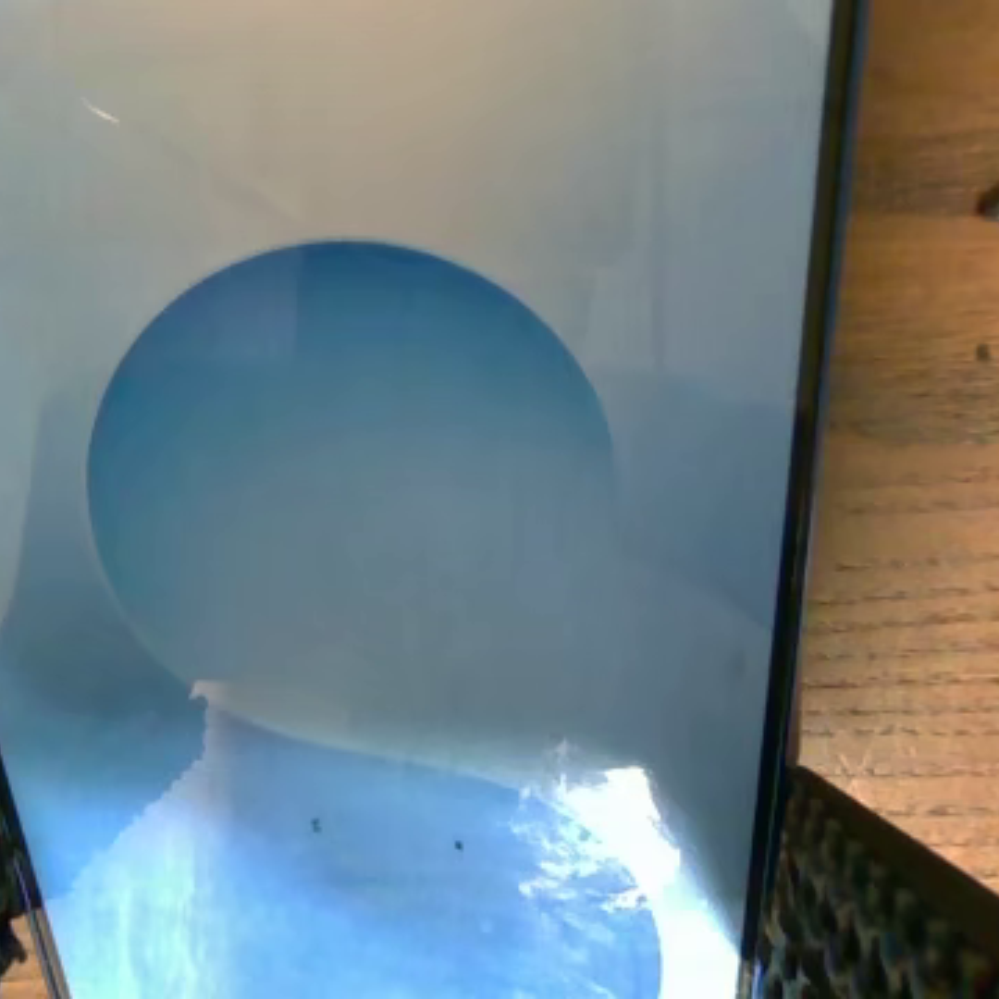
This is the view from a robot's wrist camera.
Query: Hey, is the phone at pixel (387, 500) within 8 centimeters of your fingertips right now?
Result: Yes
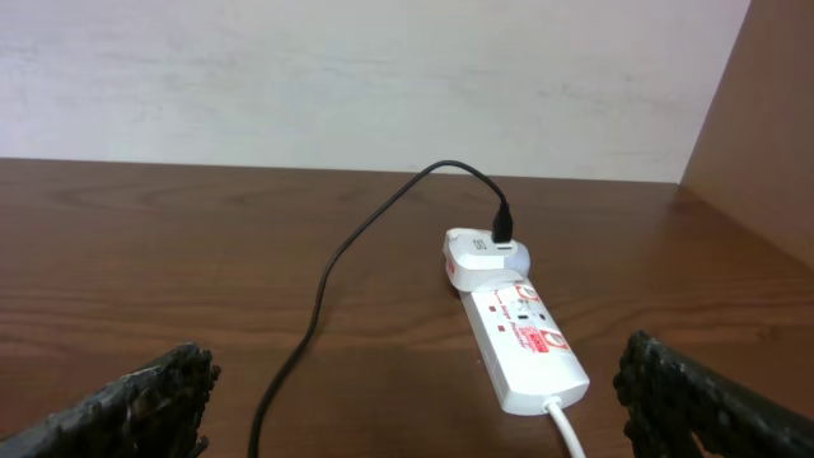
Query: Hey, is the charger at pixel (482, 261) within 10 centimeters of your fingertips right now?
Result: No
